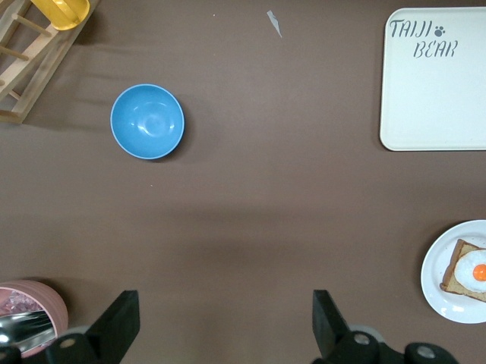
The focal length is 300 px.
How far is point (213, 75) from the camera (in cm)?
56.8
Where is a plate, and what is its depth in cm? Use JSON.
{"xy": [459, 309], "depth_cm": 61.5}
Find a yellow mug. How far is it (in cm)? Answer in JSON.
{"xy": [64, 14], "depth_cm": 47.3}
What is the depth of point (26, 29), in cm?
55.8
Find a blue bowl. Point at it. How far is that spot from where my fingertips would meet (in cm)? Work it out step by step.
Where the fingertips would meet: at (227, 296), depth ≈ 16.4 cm
Blue bowl: at (147, 117), depth ≈ 56.7 cm
Forward = object depth − fingertip depth = 56.7 − 16.4 = 40.3 cm
Right of the fingertips ≈ -17.9 cm
Down from the fingertips ≈ -19.5 cm
Distance = √(forward² + right² + down²) = √(40.3² + (-17.9)² + (-19.5)²) = 48.2 cm
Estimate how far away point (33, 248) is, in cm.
62.2
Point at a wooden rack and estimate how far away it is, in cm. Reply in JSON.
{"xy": [44, 53], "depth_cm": 52.0}
